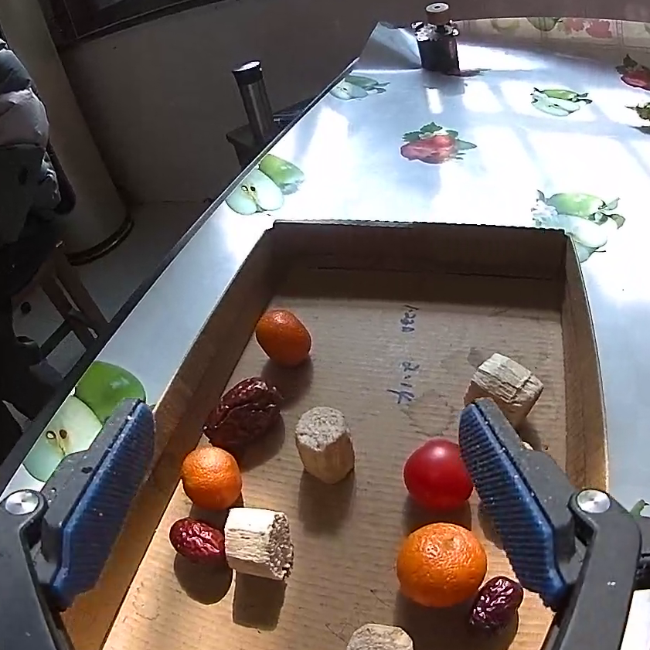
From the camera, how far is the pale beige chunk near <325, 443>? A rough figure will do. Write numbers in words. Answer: twenty centimetres
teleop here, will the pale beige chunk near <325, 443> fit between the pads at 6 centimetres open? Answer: yes
